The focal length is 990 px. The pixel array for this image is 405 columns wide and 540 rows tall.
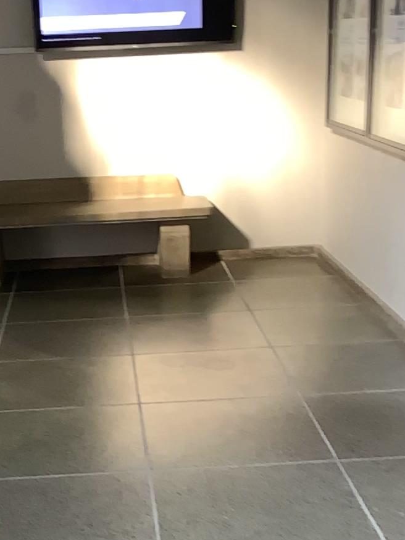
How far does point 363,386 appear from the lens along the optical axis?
4.31m

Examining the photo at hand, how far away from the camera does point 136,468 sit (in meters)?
3.53

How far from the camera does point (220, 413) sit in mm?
4039

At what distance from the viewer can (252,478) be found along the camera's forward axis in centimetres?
344

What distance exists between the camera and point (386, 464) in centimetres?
355

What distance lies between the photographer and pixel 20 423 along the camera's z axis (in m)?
3.97
